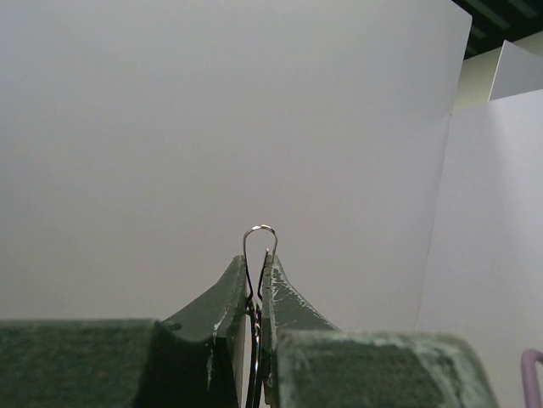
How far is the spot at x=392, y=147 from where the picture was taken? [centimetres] 84.0 cm.
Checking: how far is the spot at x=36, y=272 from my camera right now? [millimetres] 538 mm.
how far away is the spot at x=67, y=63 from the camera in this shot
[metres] 0.543 m.
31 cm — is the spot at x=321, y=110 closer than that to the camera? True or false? False.
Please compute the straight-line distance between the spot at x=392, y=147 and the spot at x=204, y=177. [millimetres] 486 mm.
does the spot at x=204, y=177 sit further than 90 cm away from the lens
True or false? False.
